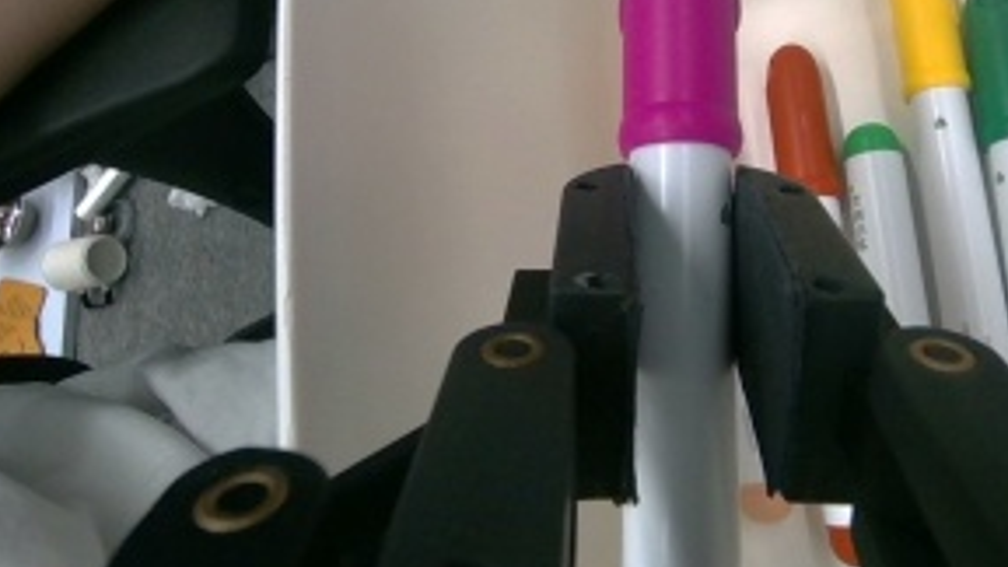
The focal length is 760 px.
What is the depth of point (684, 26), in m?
0.10
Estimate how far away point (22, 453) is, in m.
0.33
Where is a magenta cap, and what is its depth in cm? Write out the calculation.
Location: (677, 15)
Opposite edges: (621, 1), (736, 1)
Apparent size = 736 - 621 = 115 px
Physical size ≈ 1.7 cm
Depth = focal length * physical size / apparent size = 760 * 1.7 / 115 = 11.2 cm
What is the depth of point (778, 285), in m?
0.08
